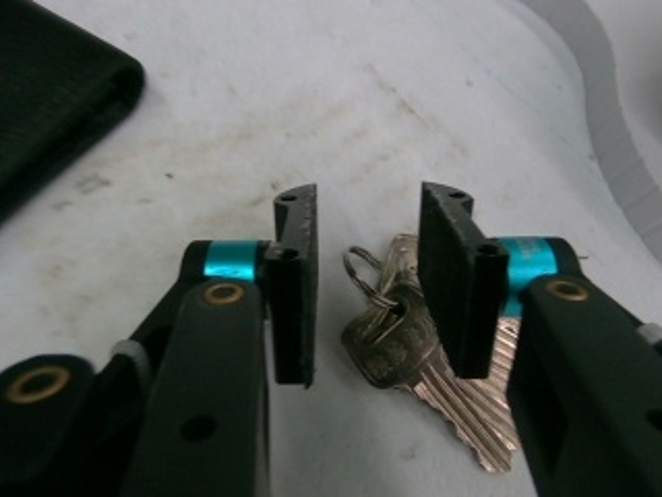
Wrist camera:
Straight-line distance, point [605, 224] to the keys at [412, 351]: 78 mm.
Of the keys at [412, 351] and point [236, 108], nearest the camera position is the keys at [412, 351].
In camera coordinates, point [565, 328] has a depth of 64 mm.
